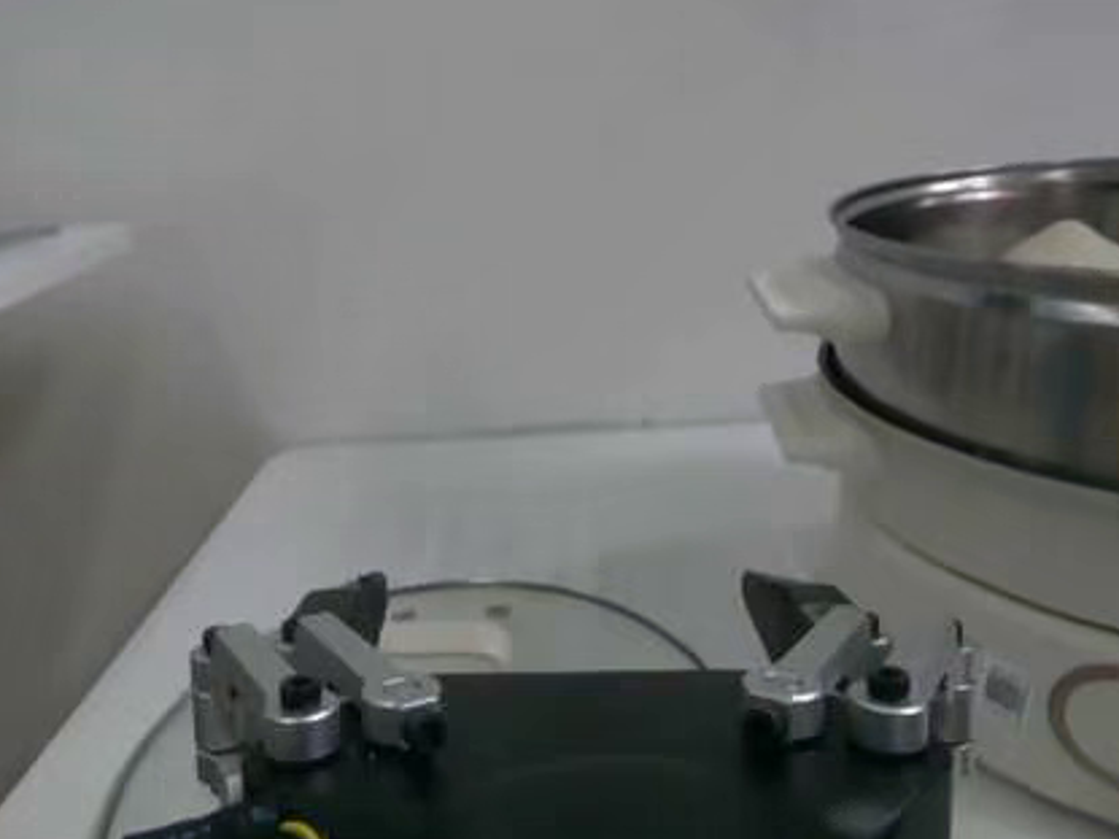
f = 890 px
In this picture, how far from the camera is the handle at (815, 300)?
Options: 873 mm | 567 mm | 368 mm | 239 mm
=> 368 mm
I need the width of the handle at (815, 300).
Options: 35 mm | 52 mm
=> 52 mm
